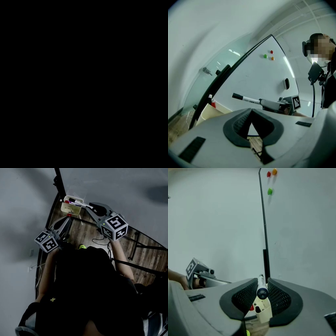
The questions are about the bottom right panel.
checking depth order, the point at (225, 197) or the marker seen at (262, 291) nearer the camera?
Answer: The marker seen at (262, 291).
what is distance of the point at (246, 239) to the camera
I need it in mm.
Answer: 679 mm.
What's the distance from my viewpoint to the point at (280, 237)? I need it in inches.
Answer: 6.0 in.
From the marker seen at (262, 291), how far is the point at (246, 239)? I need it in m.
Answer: 0.630 m.
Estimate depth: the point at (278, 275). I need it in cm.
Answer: 18.8 cm.
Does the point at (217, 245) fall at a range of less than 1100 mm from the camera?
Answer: Yes.
